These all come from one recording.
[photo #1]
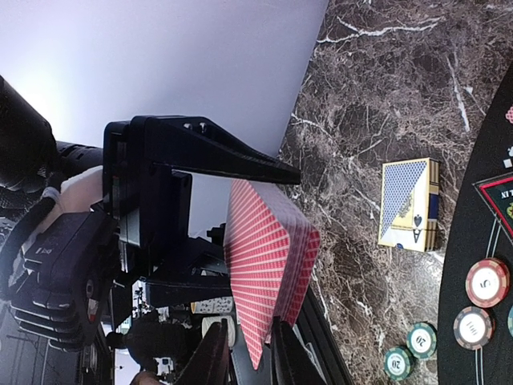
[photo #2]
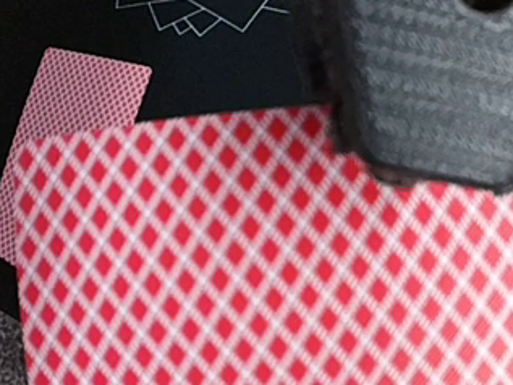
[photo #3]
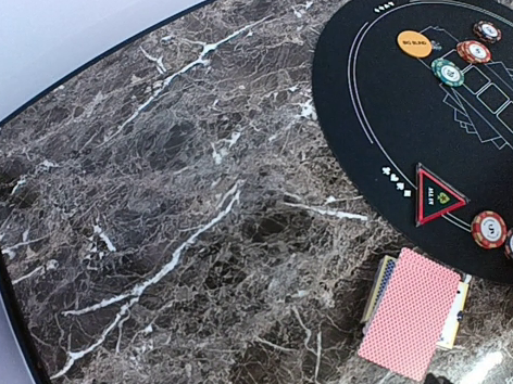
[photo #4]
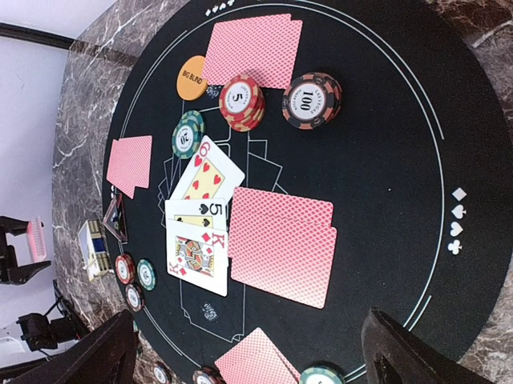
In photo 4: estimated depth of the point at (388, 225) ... 0.161m
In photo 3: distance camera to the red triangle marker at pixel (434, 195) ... 0.361m
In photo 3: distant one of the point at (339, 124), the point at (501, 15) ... the point at (501, 15)
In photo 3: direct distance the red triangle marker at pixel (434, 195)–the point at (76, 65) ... 0.500m
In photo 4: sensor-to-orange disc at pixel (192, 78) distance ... 0.261m
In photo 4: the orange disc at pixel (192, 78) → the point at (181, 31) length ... 0.081m
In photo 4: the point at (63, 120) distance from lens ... 0.559m
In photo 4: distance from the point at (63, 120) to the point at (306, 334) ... 0.688m
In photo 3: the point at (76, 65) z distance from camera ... 0.480m
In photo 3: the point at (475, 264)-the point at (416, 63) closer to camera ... the point at (475, 264)
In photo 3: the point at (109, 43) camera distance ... 0.486m
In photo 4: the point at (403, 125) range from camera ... 0.154m
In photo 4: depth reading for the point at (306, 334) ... 0.195m
